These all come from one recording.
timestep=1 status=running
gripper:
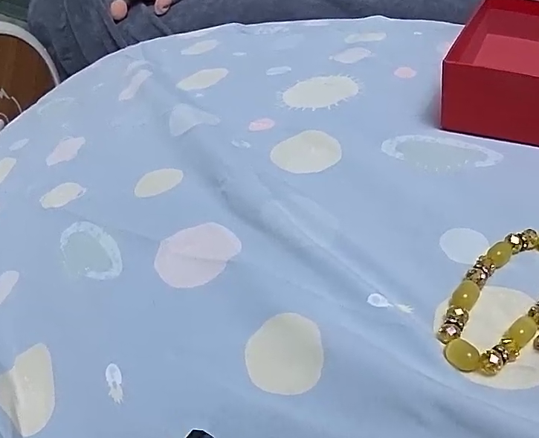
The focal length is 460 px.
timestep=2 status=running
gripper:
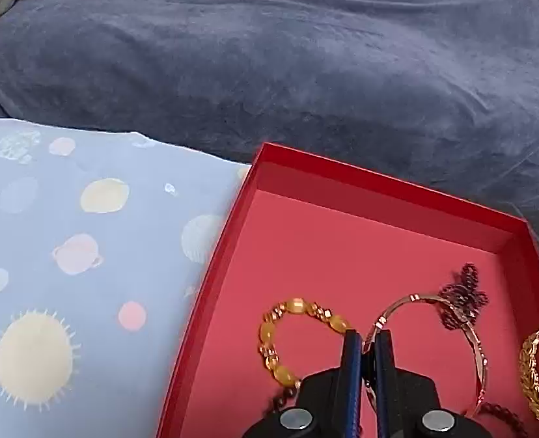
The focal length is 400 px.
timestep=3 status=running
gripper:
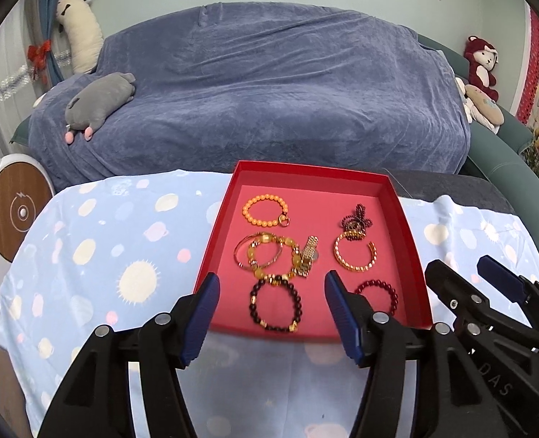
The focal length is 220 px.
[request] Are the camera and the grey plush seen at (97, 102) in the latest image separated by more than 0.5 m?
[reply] Yes
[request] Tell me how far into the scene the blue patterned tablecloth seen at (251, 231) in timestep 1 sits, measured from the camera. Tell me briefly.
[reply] 0.239 m from the camera.
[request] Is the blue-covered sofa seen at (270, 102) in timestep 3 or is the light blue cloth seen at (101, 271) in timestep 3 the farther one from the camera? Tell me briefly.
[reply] Farther: the blue-covered sofa
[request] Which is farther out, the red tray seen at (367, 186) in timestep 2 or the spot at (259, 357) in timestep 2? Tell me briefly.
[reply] The red tray seen at (367, 186) in timestep 2, I'd say.
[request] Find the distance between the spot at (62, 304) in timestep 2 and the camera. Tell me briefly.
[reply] It's roughly 0.243 m from the lens.
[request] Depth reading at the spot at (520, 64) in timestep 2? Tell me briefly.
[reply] Somewhere near 0.913 m.
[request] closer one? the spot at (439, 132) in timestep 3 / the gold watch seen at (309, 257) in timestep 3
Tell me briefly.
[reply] the gold watch seen at (309, 257) in timestep 3
